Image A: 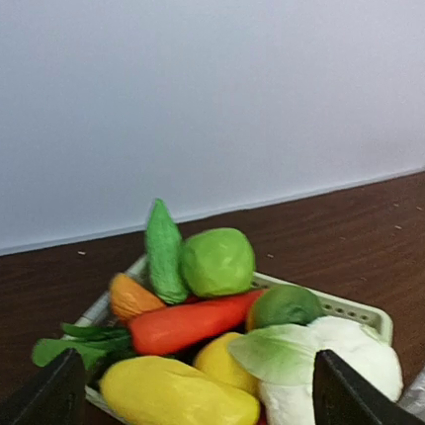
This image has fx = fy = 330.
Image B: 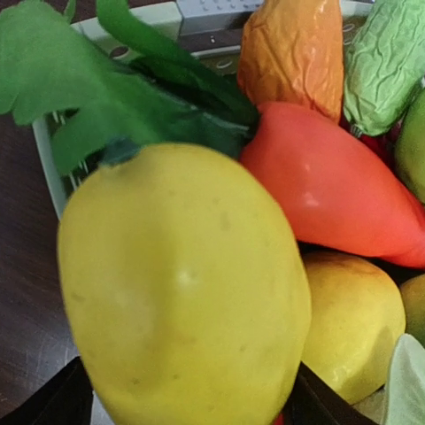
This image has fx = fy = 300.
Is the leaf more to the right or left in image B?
Left.
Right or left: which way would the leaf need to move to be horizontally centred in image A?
Left.
